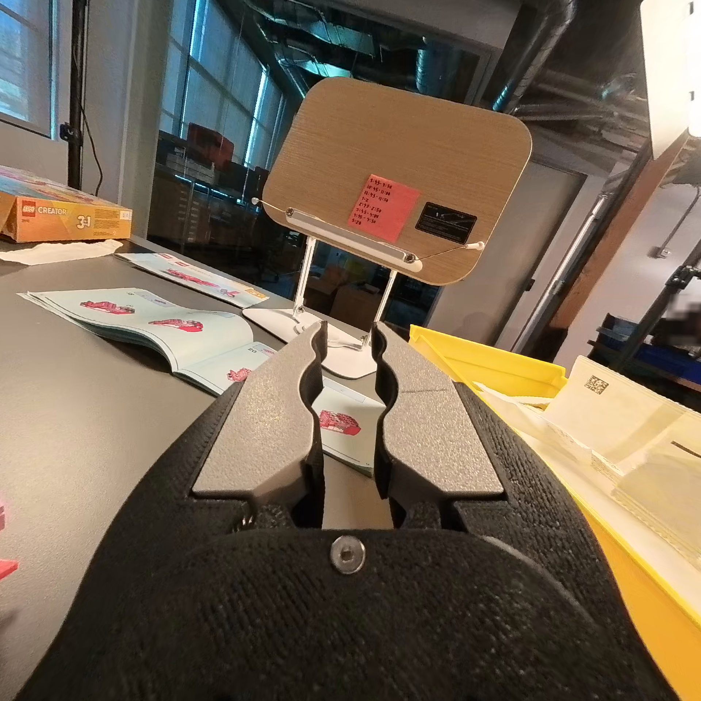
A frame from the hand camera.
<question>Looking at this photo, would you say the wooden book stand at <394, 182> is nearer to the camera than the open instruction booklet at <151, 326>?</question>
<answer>no</answer>
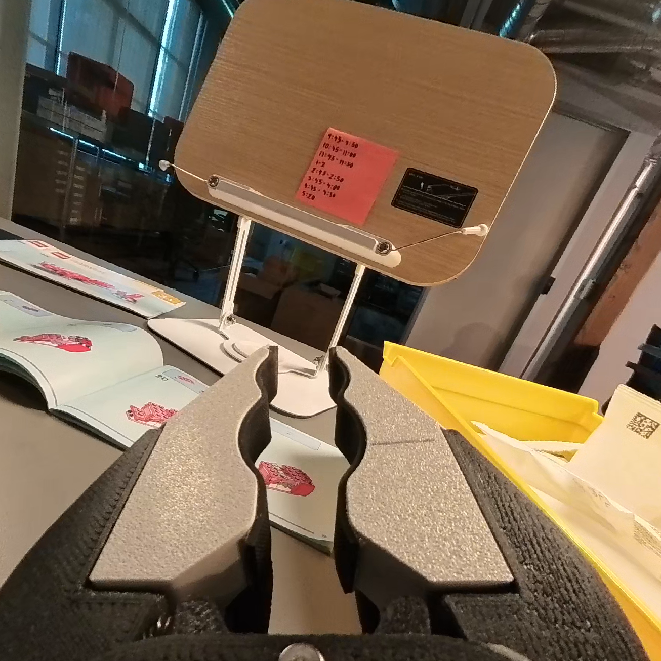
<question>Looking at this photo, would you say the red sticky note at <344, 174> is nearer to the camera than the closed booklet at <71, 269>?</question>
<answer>yes</answer>
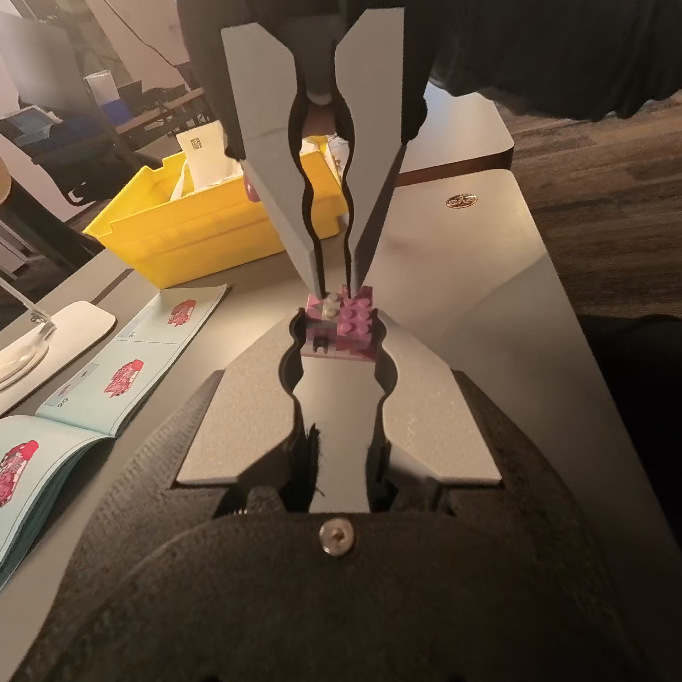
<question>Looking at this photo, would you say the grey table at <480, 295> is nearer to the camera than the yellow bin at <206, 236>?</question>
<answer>yes</answer>
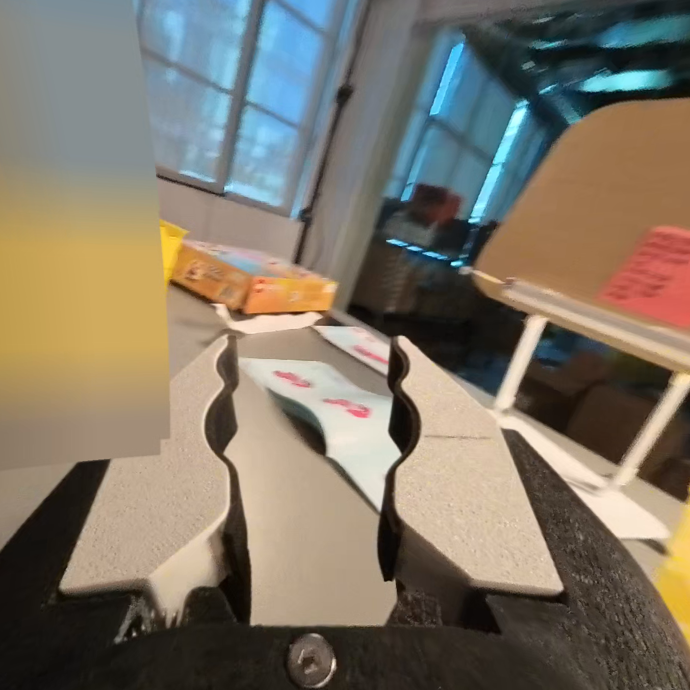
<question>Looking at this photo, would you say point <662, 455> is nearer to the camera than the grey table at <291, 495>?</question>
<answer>no</answer>
